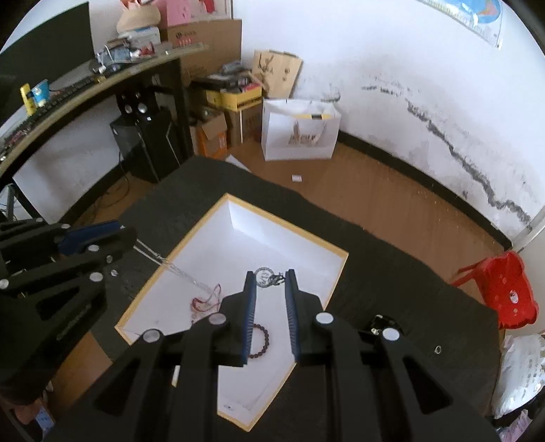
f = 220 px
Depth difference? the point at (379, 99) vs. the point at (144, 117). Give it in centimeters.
around 29.8 centimeters
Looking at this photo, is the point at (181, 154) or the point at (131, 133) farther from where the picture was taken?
the point at (181, 154)
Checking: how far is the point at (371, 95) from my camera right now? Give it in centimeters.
around 113.0 centimeters
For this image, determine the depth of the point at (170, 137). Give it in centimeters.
around 99.7 centimeters
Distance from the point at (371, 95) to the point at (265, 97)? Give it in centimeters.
around 70.9 centimeters
